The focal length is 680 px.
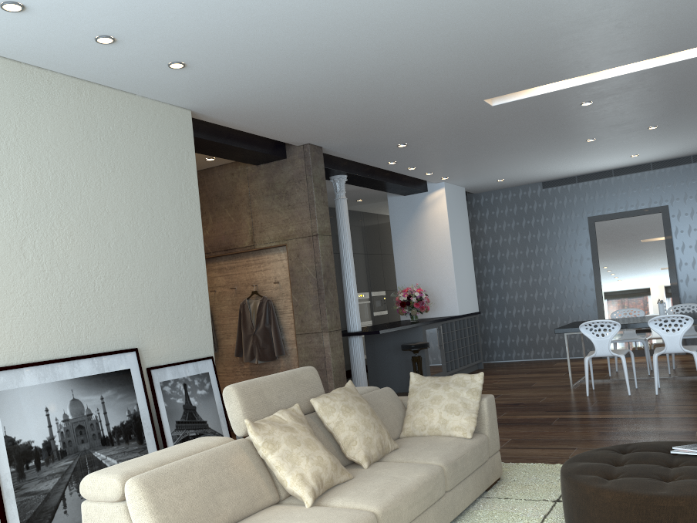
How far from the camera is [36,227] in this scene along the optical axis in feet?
13.8

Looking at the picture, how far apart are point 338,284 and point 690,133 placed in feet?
19.2

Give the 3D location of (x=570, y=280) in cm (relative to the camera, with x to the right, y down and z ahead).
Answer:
(368, 31, 1138)

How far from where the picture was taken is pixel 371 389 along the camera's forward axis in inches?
184

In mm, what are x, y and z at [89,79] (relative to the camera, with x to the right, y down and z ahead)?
(-1771, -1243, 4689)

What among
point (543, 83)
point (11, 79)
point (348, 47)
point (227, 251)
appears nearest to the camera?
point (11, 79)

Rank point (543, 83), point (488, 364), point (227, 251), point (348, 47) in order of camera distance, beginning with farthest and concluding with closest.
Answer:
point (488, 364)
point (227, 251)
point (543, 83)
point (348, 47)

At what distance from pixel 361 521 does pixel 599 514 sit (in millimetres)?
1077

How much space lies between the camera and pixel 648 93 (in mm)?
6629

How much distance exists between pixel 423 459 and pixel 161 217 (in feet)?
8.83

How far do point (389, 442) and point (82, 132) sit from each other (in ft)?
9.43

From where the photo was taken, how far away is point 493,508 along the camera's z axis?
156 inches

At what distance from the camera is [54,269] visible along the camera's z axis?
4.29 metres

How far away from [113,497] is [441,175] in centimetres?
788

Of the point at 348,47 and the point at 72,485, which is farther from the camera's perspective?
the point at 348,47

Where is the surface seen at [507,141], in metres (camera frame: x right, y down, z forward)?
(1.88, -1.42, 8.12)

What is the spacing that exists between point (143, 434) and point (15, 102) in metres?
2.28

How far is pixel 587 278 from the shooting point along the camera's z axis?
11248mm

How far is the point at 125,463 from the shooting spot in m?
2.97

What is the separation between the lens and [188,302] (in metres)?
5.30

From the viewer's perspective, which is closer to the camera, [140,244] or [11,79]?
[11,79]

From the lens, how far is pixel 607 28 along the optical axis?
4.78 metres

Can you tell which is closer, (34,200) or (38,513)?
(38,513)
